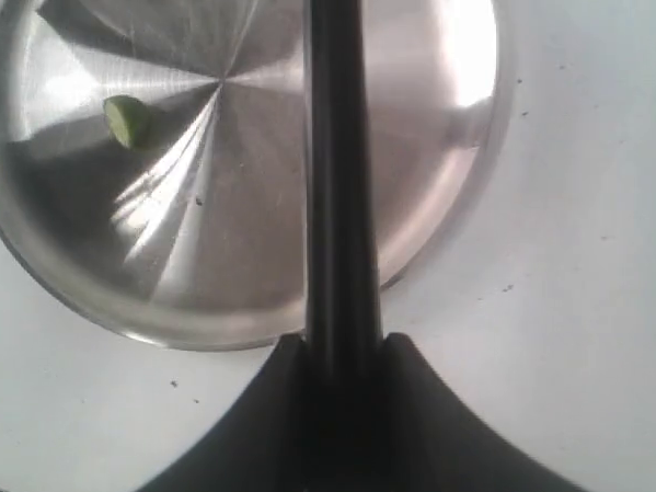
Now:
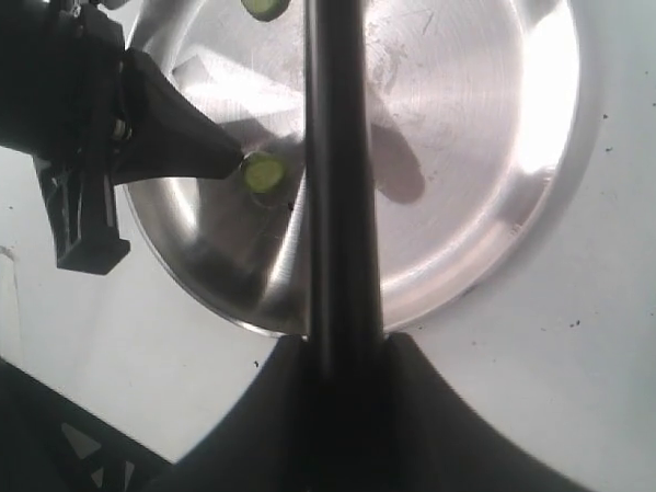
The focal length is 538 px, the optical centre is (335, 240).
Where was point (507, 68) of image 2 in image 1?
[421, 33]
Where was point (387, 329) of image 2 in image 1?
hidden
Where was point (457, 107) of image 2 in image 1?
[374, 76]
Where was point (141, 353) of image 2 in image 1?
[14, 391]
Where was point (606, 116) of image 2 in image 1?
[520, 81]
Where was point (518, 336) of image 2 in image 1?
[458, 308]
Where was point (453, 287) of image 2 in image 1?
[391, 265]
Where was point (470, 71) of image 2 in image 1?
[383, 37]
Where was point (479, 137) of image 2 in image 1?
[400, 106]
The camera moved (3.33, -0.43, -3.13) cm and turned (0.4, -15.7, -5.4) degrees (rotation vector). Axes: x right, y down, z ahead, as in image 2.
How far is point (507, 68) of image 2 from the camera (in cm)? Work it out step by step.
Same point in image 1: (421, 33)
Lens distortion: small
Corrected for the turn = (421, 33) rotated by (-0.4, 15.7, 5.4) degrees = (604, 35)
Parallax in x = 604 - 507 = 97 px
Pixels from centre = 604 - 335 = 269 px
Depth = (focal length * move right - pixels from centre * move ahead) / parallax = (538 * 3.33 - 269 * (-3.13)) / 97 = (1791.54 - (-841.97)) / 97 = 2633.51 / 97 = 27.1 cm
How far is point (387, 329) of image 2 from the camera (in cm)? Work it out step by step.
Same point in image 1: hidden, so can't triangulate
Depth ≈ 27.8 cm
